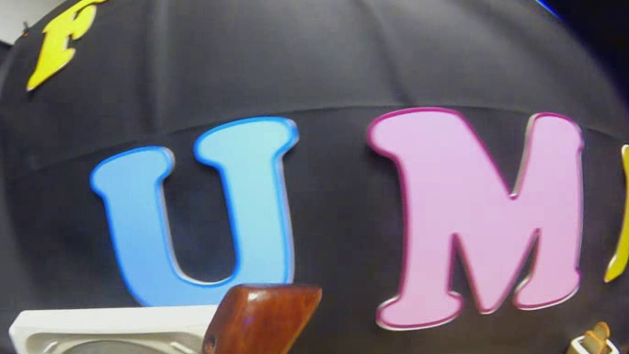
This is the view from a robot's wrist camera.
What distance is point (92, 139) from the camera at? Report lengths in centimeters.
36.8 centimeters
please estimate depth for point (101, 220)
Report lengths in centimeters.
34.8 centimeters
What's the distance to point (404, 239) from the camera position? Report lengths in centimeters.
33.7 centimeters
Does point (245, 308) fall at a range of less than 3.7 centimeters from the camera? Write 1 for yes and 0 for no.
0
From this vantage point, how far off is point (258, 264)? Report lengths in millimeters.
350 millimeters
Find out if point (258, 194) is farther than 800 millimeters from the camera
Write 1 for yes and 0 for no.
0
